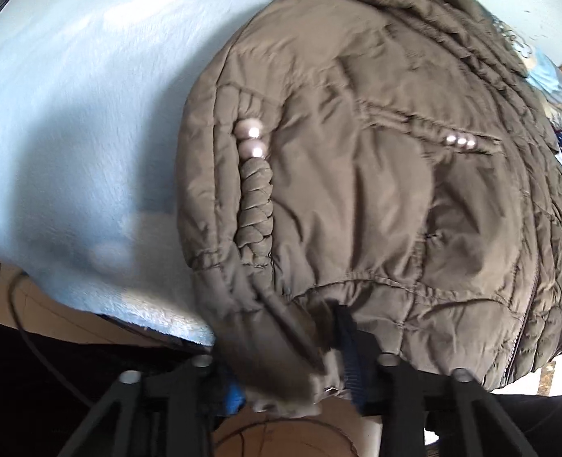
> Where in the image can you see the brown quilted jacket?
(380, 186)
> Could you check which is nearer to the camera, the spot at pixel (187, 62) or the spot at pixel (281, 248)?
spot at pixel (281, 248)
> Give me the depth of the spot at pixel (413, 160). Report lengths in cm. Digits only.
11.4
